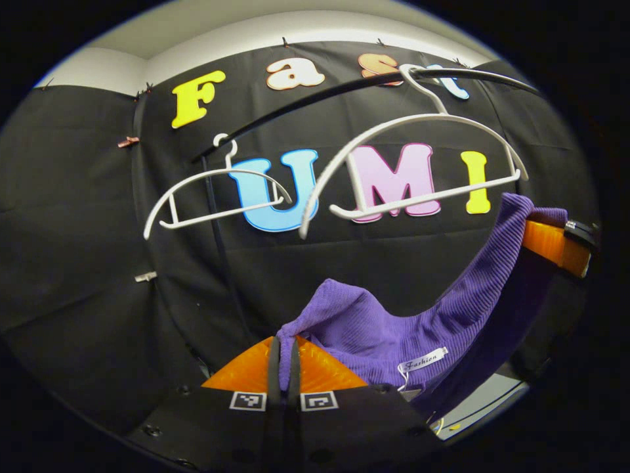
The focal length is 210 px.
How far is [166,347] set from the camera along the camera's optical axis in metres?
0.722

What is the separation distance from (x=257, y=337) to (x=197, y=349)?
0.445 m

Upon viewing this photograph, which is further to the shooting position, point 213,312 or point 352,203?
point 213,312

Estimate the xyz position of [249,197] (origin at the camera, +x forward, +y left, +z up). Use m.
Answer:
(0.723, 0.237, 0.163)

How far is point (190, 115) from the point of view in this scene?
0.642m

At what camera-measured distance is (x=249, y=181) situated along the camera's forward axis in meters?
0.708

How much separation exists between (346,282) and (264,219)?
1.291 feet

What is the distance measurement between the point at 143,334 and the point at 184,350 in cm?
29.2

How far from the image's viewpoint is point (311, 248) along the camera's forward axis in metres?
0.748

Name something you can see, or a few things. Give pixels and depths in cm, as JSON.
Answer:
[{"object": "rail", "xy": [314, 97], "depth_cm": 24.3}]

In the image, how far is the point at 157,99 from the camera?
0.598m

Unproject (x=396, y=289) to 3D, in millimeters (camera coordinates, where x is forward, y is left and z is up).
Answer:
(710, -305, -215)

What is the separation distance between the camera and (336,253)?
0.737 m

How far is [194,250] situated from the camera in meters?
0.795

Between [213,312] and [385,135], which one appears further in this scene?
[213,312]

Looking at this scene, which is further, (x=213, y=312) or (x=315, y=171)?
(x=213, y=312)

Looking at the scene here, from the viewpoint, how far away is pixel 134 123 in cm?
61.6

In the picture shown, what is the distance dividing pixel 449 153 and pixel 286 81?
0.700m
